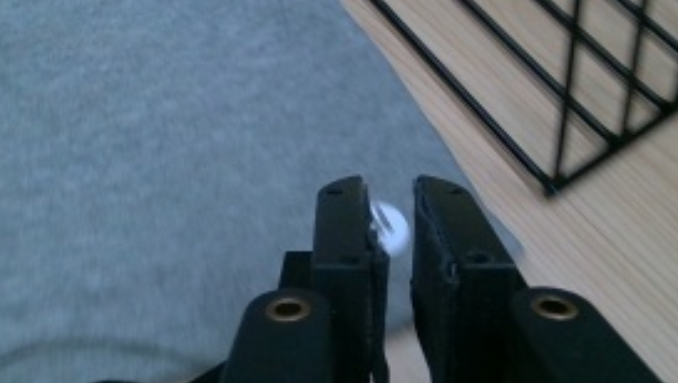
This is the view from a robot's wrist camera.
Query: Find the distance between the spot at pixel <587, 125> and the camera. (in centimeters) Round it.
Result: About 19 centimeters from the camera.
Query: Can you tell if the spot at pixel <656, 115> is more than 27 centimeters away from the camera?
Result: No
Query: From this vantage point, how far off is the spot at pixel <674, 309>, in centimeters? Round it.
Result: About 16 centimeters from the camera.
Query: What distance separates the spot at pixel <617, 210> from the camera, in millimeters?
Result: 177 millimeters or so.
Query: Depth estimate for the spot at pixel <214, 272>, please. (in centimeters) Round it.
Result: It's roughly 15 centimeters from the lens.
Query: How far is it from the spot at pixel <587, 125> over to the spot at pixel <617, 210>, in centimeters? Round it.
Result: roughly 3 centimeters
